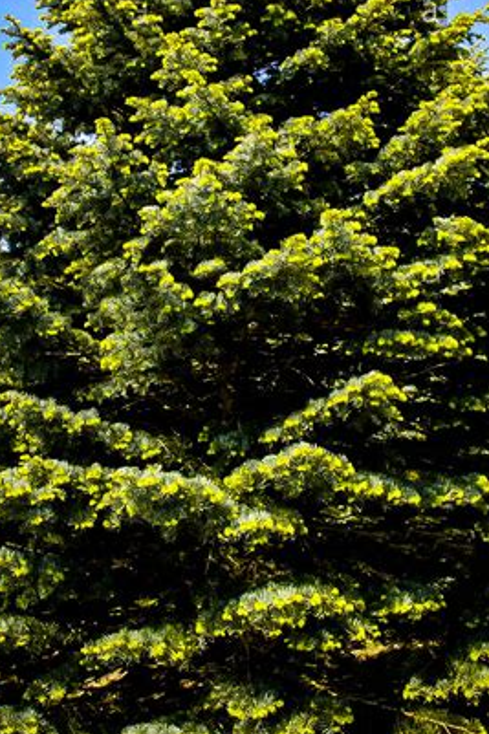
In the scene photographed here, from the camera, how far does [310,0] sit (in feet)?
23.7

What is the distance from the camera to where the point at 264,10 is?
24.8 ft

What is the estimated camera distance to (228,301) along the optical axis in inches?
248

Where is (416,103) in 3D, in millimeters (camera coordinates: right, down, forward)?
(2119, -3244, 7760)

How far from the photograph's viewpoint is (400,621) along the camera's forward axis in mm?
8279

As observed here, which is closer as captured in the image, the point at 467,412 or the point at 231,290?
the point at 231,290

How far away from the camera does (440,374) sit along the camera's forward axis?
784 cm

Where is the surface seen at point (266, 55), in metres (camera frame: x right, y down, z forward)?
(0.27, -3.85, 7.77)

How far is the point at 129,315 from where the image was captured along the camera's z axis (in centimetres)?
645

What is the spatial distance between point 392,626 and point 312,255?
199 inches

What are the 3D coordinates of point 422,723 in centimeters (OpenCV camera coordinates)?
(183, 360, 735)

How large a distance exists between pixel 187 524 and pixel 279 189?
3.35 m

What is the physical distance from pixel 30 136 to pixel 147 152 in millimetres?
1435

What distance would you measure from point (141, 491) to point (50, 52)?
214 inches

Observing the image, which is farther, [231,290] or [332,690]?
[332,690]

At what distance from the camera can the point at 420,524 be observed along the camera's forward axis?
8.38m

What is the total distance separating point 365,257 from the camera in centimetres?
605

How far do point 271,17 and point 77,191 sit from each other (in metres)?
3.05

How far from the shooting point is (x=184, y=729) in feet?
22.5

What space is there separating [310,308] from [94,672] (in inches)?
173
